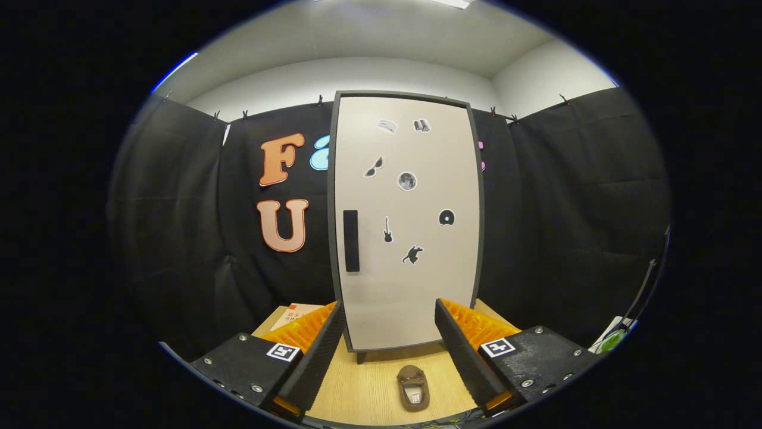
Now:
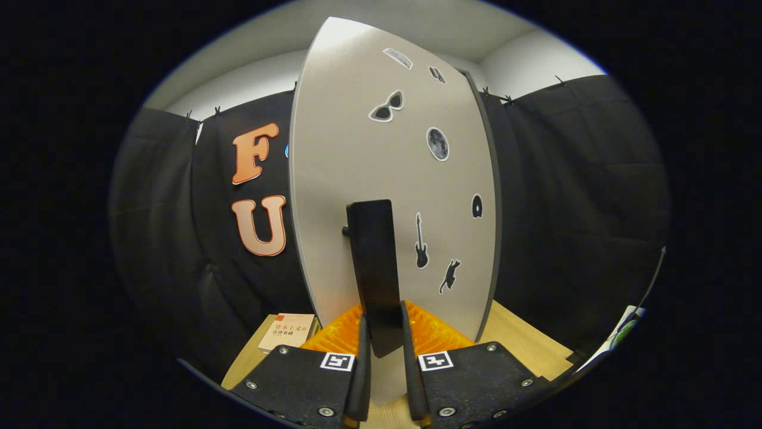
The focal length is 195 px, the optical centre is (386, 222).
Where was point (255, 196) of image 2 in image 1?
[280, 198]
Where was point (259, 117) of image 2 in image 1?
[286, 126]
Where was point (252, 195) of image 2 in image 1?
[277, 196]
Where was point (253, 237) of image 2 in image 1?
[275, 234]
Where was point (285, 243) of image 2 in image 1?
[304, 241]
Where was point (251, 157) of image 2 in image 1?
[278, 162]
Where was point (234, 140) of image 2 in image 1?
[262, 146]
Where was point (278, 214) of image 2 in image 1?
[300, 215]
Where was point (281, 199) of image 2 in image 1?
[304, 202]
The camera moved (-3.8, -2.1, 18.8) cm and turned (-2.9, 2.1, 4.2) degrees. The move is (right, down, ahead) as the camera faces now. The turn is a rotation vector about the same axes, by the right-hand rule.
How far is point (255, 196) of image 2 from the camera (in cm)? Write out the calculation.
In image 1: (280, 198)
Lens distortion: too large to triangulate
Depth by eye: about 62.5 cm
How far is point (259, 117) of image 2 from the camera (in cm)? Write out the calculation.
In image 1: (286, 126)
Lens distortion: too large to triangulate
Depth by eye: about 60.1 cm
